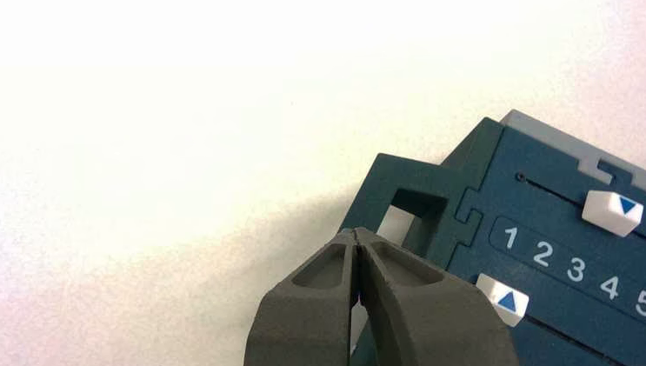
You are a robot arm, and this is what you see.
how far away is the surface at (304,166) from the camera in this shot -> 25.8 centimetres
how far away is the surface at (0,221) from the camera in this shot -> 24.3 centimetres
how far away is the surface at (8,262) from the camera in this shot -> 23.6 centimetres
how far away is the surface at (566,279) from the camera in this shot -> 15.0 centimetres
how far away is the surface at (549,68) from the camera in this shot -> 28.4 centimetres
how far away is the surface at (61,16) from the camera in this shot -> 28.5 centimetres
